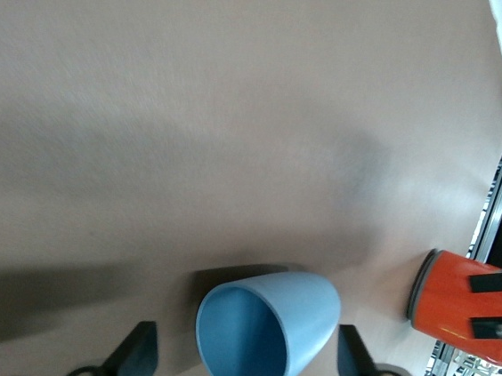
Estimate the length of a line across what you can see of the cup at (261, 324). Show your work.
Physical size ~ 10.2 cm
Endpoints: (211, 375), (313, 274)
Size in the image = sqrt((313 - 211)**2 + (375 - 274)**2) = 144 px
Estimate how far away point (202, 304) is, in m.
0.220
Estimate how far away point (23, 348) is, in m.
0.160
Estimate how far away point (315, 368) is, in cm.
40.1
